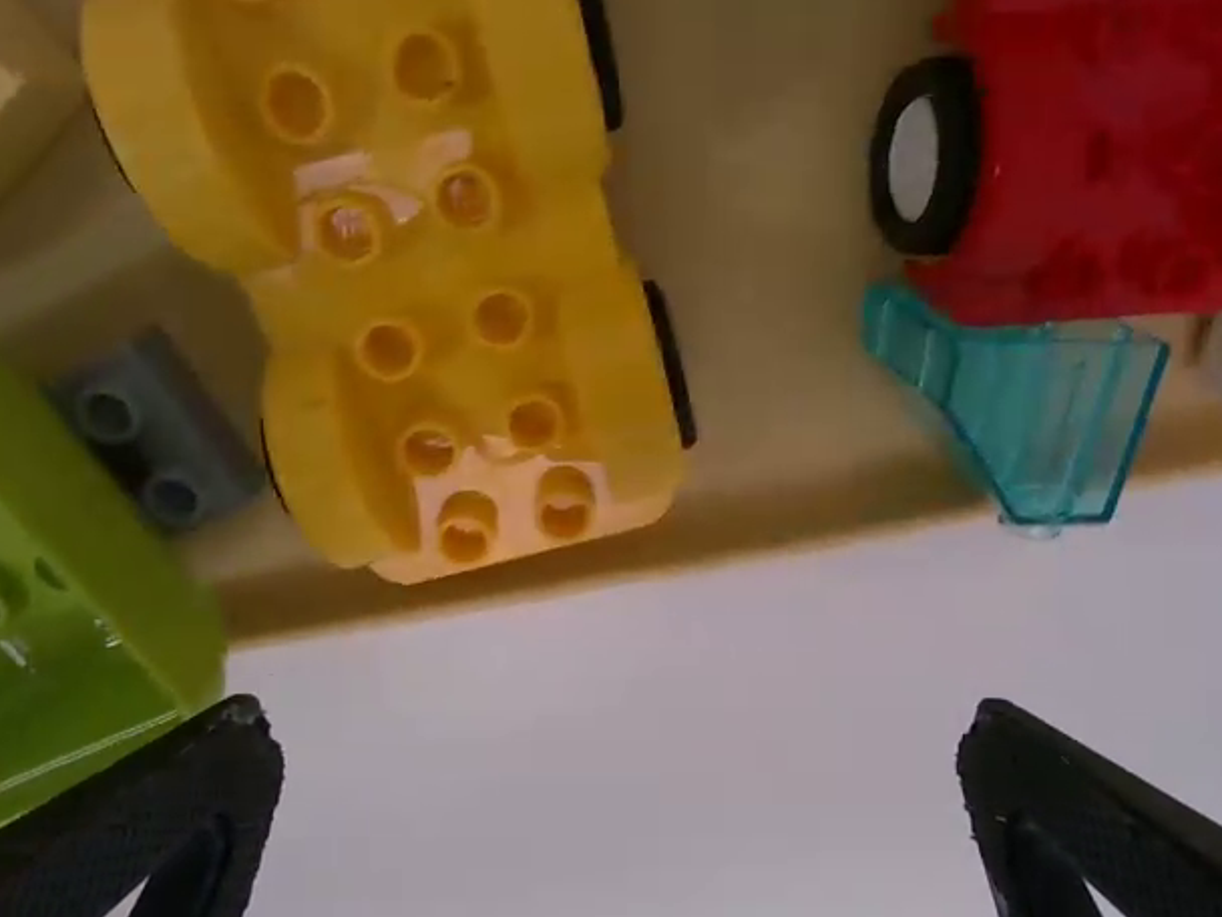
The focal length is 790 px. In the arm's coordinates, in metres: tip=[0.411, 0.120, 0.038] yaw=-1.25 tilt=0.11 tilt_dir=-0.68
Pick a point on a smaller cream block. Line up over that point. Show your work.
Smaller cream block: pixel (17, 83)
Where the gripper would land: (586, 530)
Error right in the picture ≈ -0.072 m
Error up in the picture ≈ 0.075 m
Picture right, in the arm's axes = (cos(yaw), sin(yaw)) = (cos(-1.25), sin(-1.25)) = (0.315, -0.949)
Picture up, in the arm's axes = (-sin(yaw), cos(yaw)) = (0.949, 0.315)
Move = error right * picture right + error up * picture up = -0.072 * (0.315, -0.949) + 0.075 * (0.949, 0.315) = (0.048, 0.092) m
Goal = tip + move = (0.411, 0.120) + (0.048, 0.092) = (0.459, 0.212) m
Distance to move = sqrt(0.048^2 + 0.092^2) = 0.104 m
Lined up already (within 0.02 m)? 0.104 >= 0.02, so no
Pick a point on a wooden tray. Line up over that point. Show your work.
Wooden tray: pixel (758, 69)
Where the gripper would land: (586, 530)
Error right in the picture ≈ 0.029 m
Error up in the picture ≈ 0.077 m
Picture right, in the arm's axes = (cos(yaw), sin(yaw)) = (cos(-1.25), sin(-1.25)) = (0.315, -0.949)
Picture up, in the arm's axes = (-sin(yaw), cos(yaw)) = (0.949, 0.315)
Move = error right * picture right + error up * picture up = 0.029 * (0.315, -0.949) + 0.077 * (0.949, 0.315) = (0.082, -0.003) m
Goal = tip + move = (0.411, 0.120) + (0.082, -0.003) = (0.493, 0.117) m
Distance to move = sqrt(0.082^2 + (-0.003)^2) = 0.082 m
Lined up already (within 0.02 m)? 0.082 >= 0.02, so no
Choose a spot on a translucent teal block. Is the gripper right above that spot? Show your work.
Translucent teal block: pixel (1040, 405)
Where the gripper would land: (586, 530)
Error right in the picture ≈ 0.068 m
Error up in the picture ≈ 0.030 m
Picture right, in the arm's axes = (cos(yaw), sin(yaw)) = (cos(-1.25), sin(-1.25)) = (0.315, -0.949)
Picture up, in the arm's axes = (-sin(yaw), cos(yaw)) = (0.949, 0.315)
Move = error right * picture right + error up * picture up = 0.068 * (0.315, -0.949) + 0.030 * (0.949, 0.315) = (0.050, -0.055) m
Goal = tip + move = (0.411, 0.120) + (0.050, -0.055) = (0.461, 0.065) m
Distance to move = sqrt(0.050^2 + (-0.055)^2) = 0.074 m
Lined up (within 0.02 m)? 0.074 >= 0.02, so no
